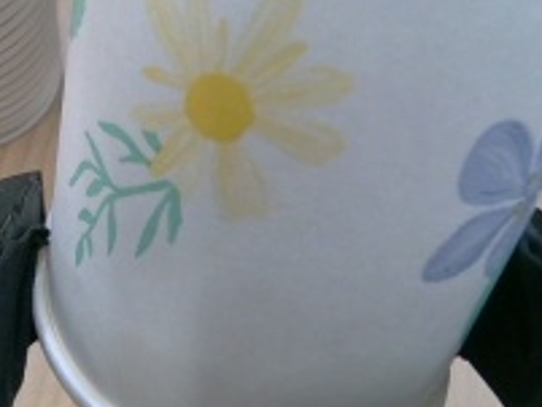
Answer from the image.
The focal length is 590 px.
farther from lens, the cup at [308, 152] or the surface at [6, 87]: the surface at [6, 87]
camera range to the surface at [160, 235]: 6.3 centimeters
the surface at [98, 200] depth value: 6.6 centimeters
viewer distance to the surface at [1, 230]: 7.8 centimeters
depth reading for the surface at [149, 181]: 6.1 centimeters
